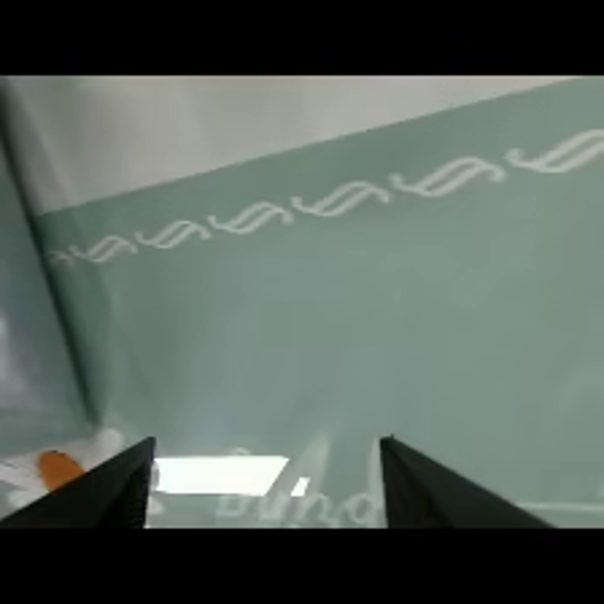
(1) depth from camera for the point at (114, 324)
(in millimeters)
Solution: roughly 269 millimeters
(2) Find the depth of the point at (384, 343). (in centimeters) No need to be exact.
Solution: roughly 22 centimeters
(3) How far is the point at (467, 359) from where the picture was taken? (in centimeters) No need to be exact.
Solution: roughly 21 centimeters
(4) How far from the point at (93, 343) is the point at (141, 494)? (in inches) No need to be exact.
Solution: roughly 5 inches
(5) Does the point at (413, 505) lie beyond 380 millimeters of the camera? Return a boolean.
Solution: false
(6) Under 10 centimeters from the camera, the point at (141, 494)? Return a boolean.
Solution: false
